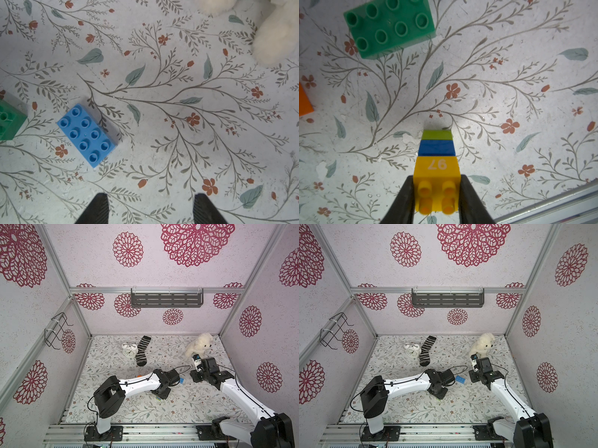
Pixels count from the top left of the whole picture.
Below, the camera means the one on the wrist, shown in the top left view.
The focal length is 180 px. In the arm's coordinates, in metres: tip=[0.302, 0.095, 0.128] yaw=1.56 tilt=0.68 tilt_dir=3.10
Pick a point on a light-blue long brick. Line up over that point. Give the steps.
Light-blue long brick: at (88, 135)
Going straight down, the gripper lands at: (148, 171)
Gap right in the image ≈ -0.067 m
Gap up in the image ≈ 0.038 m
Image right, in the arm's axes = (cos(yaw), sin(yaw)) = (cos(1.56), sin(1.56)) = (0.011, 1.000)
Image up, in the arm's axes = (-sin(yaw), cos(yaw)) = (-1.000, 0.011)
Move = gap right × image right + gap up × image up = -0.067 × (0.011, 1.000) + 0.038 × (-1.000, 0.011) = (-0.039, -0.067) m
Target = tip + move = (0.302, 0.095) + (-0.039, -0.067) = (0.263, 0.028) m
Length of the move = √((-0.039)² + (-0.067)²) = 0.078 m
Lined up to begin with (within 0.02 m)? 0.078 ≥ 0.02, so no
